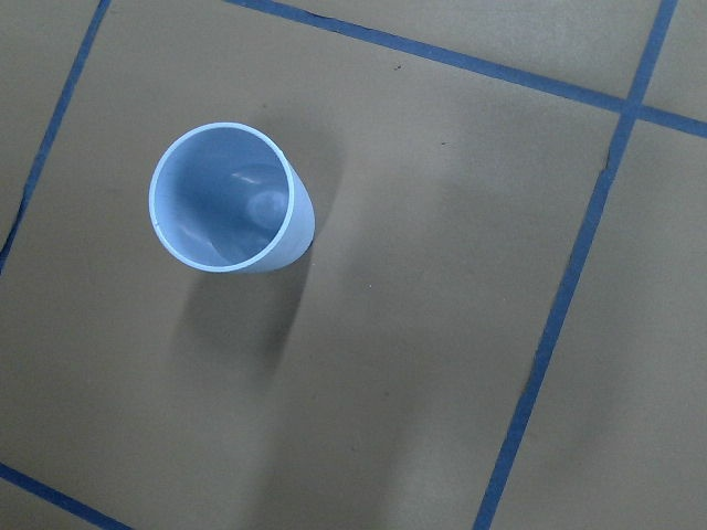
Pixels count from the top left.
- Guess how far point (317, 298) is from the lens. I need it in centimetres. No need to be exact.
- 35cm
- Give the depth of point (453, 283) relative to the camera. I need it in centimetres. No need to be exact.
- 34cm
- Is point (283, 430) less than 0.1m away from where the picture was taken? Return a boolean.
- False
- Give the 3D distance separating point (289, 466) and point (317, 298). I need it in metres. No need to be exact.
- 0.12m
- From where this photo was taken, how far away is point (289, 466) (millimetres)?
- 347mm
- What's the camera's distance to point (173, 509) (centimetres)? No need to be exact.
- 36cm
